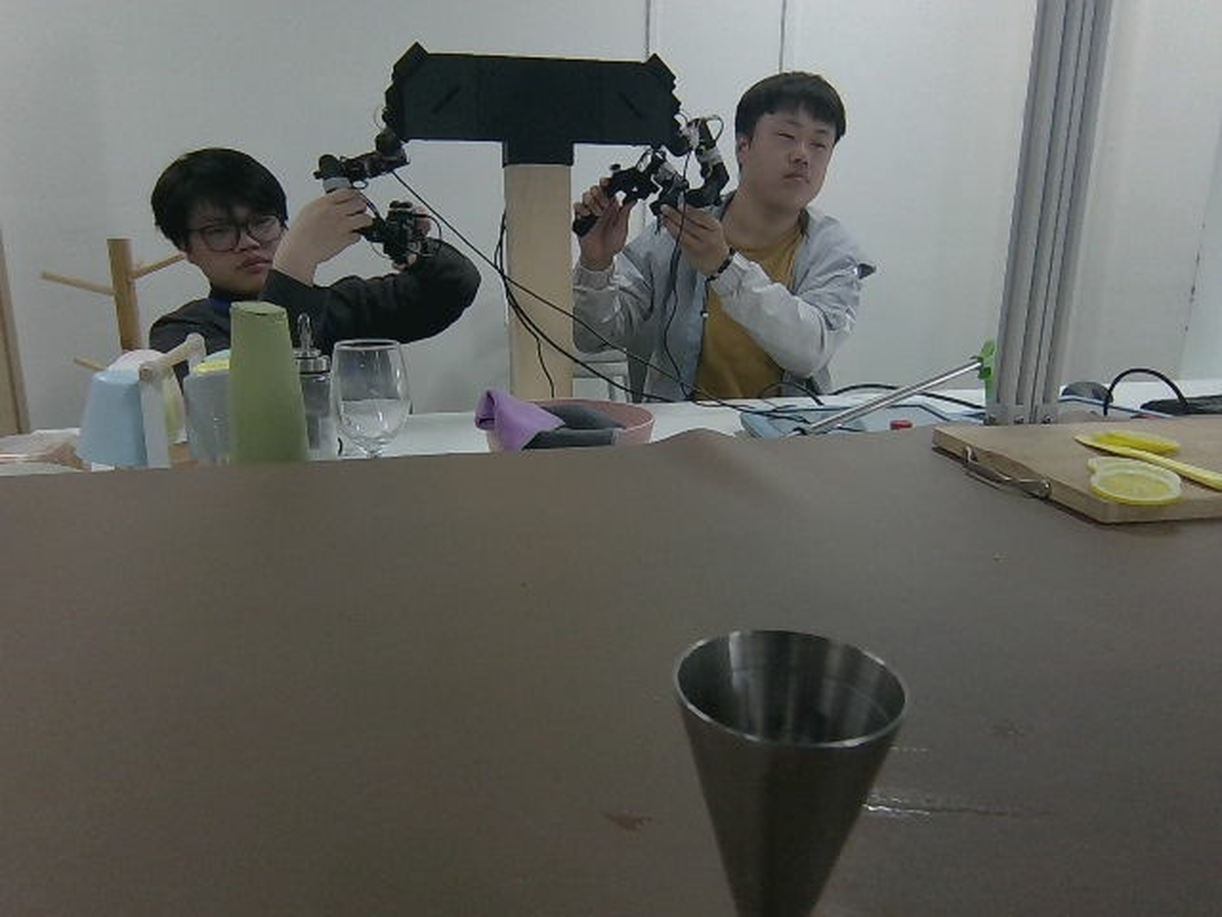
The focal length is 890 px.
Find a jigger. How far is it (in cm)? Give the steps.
Position in the image: (791, 715)
Opposite edges: (774, 631), (835, 860)
Size in pixels = √((835 − 774)² + (860 − 631)²) = 237 px
True size ≈ 4.8 cm
Depth = focal length × true size ÷ size in pixels = 890 × 4.8 ÷ 237 = 18.0 cm
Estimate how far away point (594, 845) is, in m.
0.306
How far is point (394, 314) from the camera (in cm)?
167.1
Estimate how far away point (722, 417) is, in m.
1.457
